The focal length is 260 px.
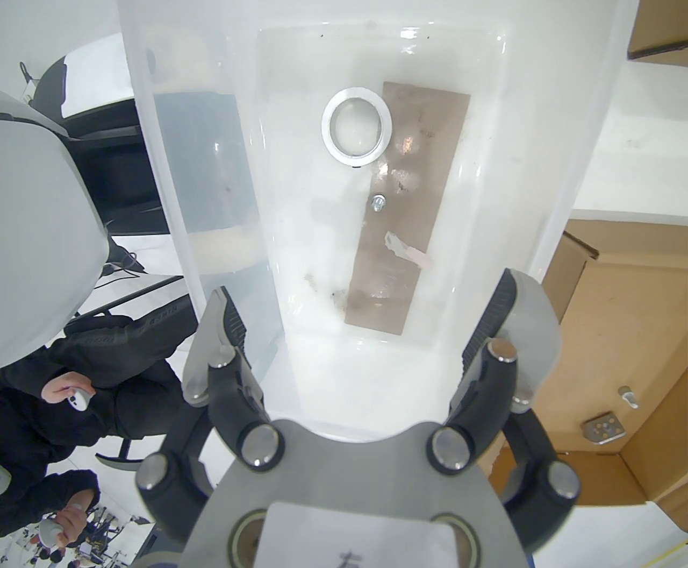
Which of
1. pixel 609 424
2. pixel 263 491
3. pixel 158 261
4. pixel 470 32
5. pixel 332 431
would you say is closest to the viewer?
pixel 263 491

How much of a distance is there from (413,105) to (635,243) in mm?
166

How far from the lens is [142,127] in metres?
0.11

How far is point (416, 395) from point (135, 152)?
0.75 metres

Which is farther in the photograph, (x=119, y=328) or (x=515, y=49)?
(x=119, y=328)

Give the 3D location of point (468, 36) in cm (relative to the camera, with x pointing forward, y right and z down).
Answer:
(15.6, 7.2, -14.8)

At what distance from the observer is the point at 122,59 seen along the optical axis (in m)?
0.49

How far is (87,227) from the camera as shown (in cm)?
21.2

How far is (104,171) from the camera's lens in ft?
1.74

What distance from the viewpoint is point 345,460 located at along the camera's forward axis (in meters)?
0.06

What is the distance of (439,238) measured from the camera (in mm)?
221

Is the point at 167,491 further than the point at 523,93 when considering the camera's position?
No

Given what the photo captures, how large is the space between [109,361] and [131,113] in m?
0.70

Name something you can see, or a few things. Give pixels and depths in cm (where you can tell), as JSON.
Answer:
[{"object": "bracket", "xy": [603, 427], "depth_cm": 27.7}, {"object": "bolt", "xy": [379, 203], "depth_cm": 21.3}, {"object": "ring", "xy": [353, 157]}, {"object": "clear tray", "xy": [538, 134]}, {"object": "brown card", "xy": [424, 177], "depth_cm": 20.0}]

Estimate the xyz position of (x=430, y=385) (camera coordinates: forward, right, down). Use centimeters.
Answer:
(30.5, 9.1, 13.6)

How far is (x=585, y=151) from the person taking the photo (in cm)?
9.9

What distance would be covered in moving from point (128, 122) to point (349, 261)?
666mm

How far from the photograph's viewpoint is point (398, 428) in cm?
35.5
